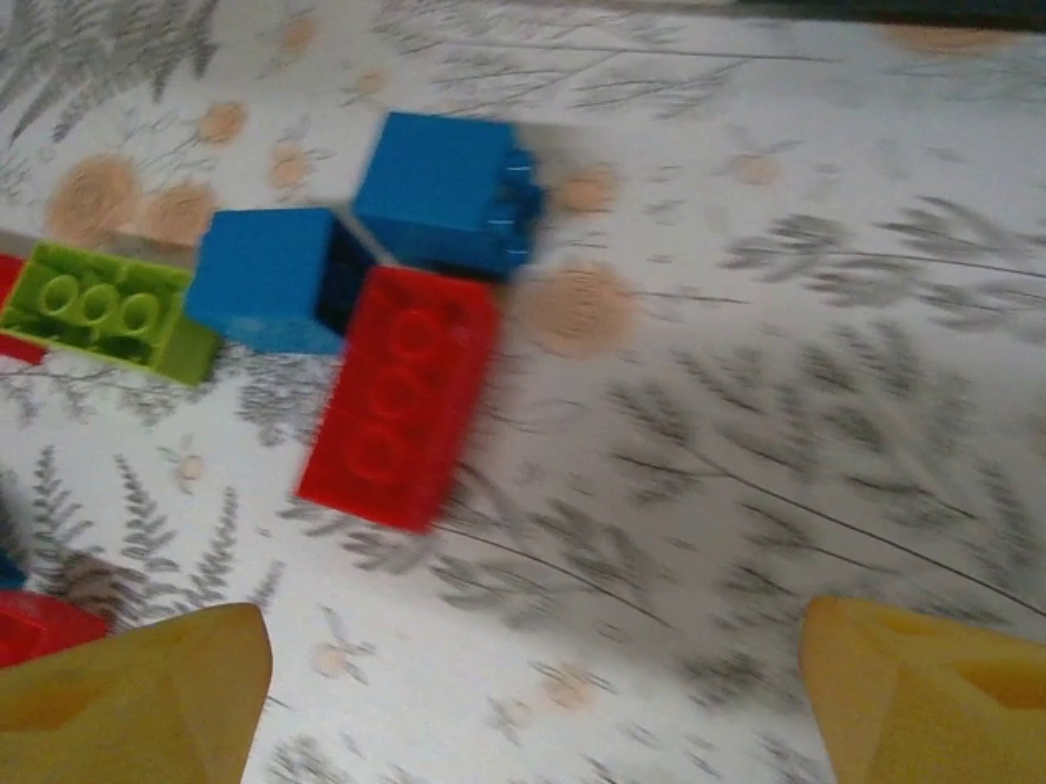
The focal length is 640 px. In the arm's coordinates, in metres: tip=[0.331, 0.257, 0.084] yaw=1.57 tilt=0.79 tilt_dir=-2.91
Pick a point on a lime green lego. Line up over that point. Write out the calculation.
Lime green lego: at (103, 306)
Where the gripper would land: (596, 622)
Gap right in the image ≈ -0.146 m
Gap up in the image ≈ 0.094 m
Image right, in the arm's axes = (cos(yaw), sin(yaw)) = (cos(1.57), sin(1.57)) = (0.001, 1.000)
Image up, in the arm's axes = (-sin(yaw), cos(yaw)) = (-1.000, 0.001)
Move = gap right * image right + gap up * image up = -0.146 * (0.001, 1.000) + 0.094 * (-1.000, 0.001) = (-0.094, -0.146) m
New position = tip + move = (0.331, 0.257) + (-0.094, -0.146) = (0.237, 0.111) m
Distance to move = sqrt((-0.094)^2 + (-0.146)^2) = 0.174 m
Lined up already (within 0.02 m)? 0.174 >= 0.02, so no
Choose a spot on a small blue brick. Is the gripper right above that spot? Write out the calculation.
Small blue brick: at (451, 200)
Where the gripper would land: (596, 622)
Gap right in the image ≈ -0.027 m
Gap up in the image ≈ 0.102 m
Image right, in the arm's axes = (cos(yaw), sin(yaw)) = (cos(1.57), sin(1.57)) = (0.001, 1.000)
Image up, in the arm's axes = (-sin(yaw), cos(yaw)) = (-1.000, 0.001)
Move = gap right * image right + gap up * image up = -0.027 * (0.001, 1.000) + 0.102 * (-1.000, 0.001) = (-0.102, -0.027) m
New position = tip + move = (0.331, 0.257) + (-0.102, -0.027) = (0.229, 0.230) m
Distance to move = sqrt((-0.102)^2 + (-0.027)^2) = 0.106 m
Lined up (within 0.02 m)? 0.106 >= 0.02, so no
